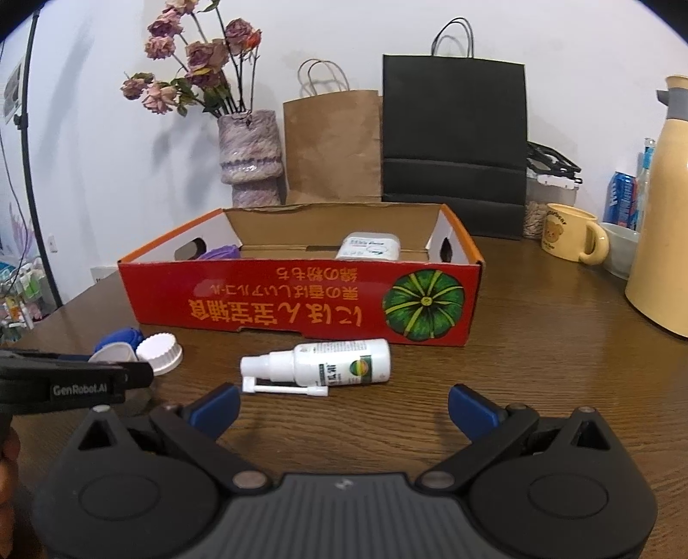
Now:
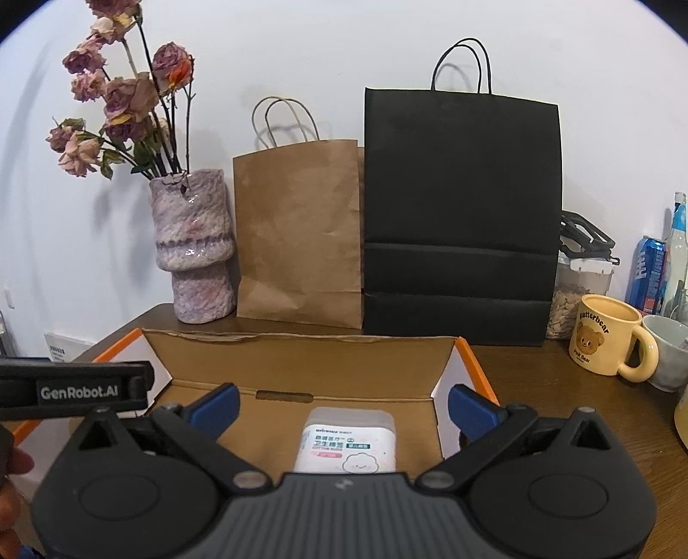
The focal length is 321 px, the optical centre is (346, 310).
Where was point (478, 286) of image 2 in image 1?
[465, 190]
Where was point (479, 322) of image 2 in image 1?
[468, 217]
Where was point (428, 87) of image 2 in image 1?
[428, 53]
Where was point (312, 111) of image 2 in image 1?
[344, 70]
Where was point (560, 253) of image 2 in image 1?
[528, 169]
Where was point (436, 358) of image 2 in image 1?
[428, 218]
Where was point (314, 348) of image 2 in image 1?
[348, 211]
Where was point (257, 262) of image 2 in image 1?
[302, 178]
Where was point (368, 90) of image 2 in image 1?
[385, 56]
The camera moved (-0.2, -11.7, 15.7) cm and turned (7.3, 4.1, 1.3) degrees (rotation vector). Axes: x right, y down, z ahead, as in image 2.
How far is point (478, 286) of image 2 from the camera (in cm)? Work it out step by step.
Match in image 1: (465, 190)
Lens distortion: too large to triangulate
Estimated depth ≈ 38.6 cm
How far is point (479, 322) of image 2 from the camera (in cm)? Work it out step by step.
Match in image 1: (468, 217)
Lens distortion: too large to triangulate
Estimated depth ≈ 40.2 cm
